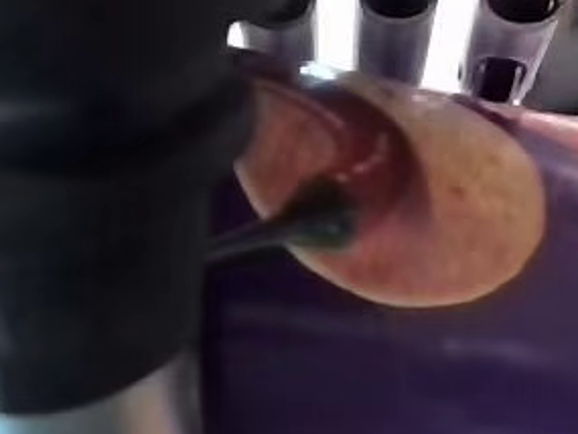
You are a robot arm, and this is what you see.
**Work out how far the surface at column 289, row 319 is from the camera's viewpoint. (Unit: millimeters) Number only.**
84

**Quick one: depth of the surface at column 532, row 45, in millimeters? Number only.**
126

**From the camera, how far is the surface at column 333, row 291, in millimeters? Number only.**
85

